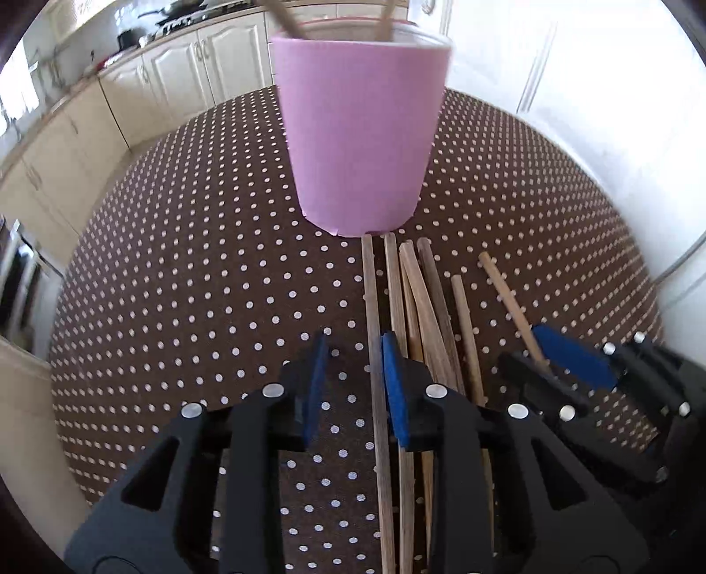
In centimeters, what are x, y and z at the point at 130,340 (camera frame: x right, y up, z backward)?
(-14.3, -4.2, -12.6)

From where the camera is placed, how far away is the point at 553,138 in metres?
0.328

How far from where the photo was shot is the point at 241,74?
1.188 m

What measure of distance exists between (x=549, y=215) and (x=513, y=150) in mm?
90

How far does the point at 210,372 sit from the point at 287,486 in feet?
0.230

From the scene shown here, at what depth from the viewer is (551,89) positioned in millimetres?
282

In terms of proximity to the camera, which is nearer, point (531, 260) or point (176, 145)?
point (531, 260)

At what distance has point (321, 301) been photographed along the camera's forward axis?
14.5 cm

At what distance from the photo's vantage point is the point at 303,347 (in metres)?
0.133

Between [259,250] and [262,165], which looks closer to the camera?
[259,250]

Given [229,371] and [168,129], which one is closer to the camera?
[229,371]

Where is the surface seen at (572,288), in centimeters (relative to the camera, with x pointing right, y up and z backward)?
(15.6, -1.1, -15.3)

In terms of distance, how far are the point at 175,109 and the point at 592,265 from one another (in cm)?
203.0

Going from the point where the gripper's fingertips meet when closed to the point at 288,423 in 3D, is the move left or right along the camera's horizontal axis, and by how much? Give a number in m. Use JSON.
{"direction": "left", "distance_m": 0.019}

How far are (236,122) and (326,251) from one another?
20.4cm

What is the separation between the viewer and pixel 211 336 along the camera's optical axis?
0.435ft

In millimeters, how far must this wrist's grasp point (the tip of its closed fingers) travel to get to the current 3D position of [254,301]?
61

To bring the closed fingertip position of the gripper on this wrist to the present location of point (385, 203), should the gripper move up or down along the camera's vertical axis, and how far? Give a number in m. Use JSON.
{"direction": "up", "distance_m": 0.073}

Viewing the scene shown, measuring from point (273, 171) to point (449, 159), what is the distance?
0.147 m

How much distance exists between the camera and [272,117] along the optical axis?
243 millimetres

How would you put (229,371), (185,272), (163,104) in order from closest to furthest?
(229,371)
(185,272)
(163,104)

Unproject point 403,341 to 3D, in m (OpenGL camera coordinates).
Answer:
(0.023, -0.033, -0.129)

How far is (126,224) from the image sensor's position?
0.171 metres

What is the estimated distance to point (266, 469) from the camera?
1.94 inches

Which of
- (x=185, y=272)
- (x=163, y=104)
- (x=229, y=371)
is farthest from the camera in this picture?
(x=163, y=104)

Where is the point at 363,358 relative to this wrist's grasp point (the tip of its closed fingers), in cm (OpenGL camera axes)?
(0.3, -0.7, 0.0)

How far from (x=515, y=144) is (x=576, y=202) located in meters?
0.092
